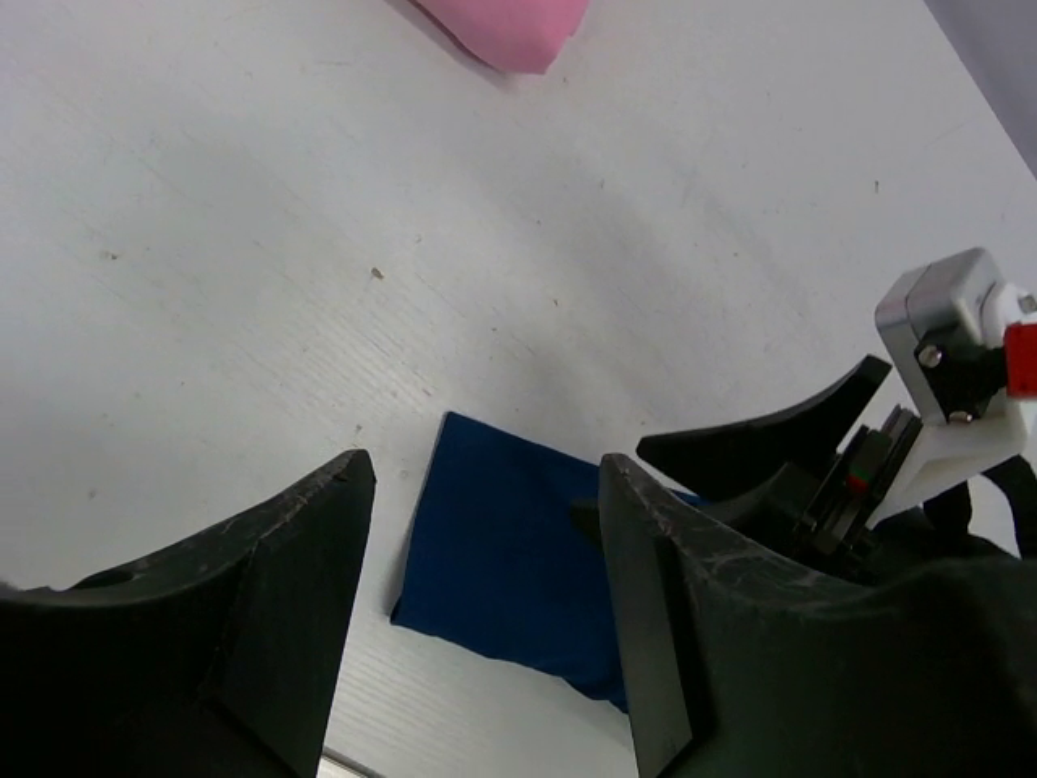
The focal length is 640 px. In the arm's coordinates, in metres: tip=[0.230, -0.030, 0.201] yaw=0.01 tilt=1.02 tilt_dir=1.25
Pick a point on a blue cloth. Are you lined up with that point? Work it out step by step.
Blue cloth: at (506, 582)
Where the gripper would land, going straight down: (322, 446)
Offset right in the picture ≈ 0.099 m
Offset up in the picture ≈ -0.077 m
Picture right, in the arm's axes = (cos(yaw), sin(yaw)) = (cos(0.01), sin(0.01)) = (1.000, 0.010)
Picture up, in the arm's axes = (-sin(yaw), cos(yaw)) = (-0.010, 1.000)
Move = offset right * picture right + offset up * picture up = 0.099 * (1.000, 0.010) + (-0.077) * (-0.010, 1.000) = (0.100, -0.076) m
New position = tip + move = (0.230, -0.030) + (0.100, -0.076) = (0.330, -0.106) m
Distance to move = sqrt(0.100^2 + (-0.076)^2) = 0.126 m
Lined up (within 0.02 m)? 0.126 >= 0.02, so no
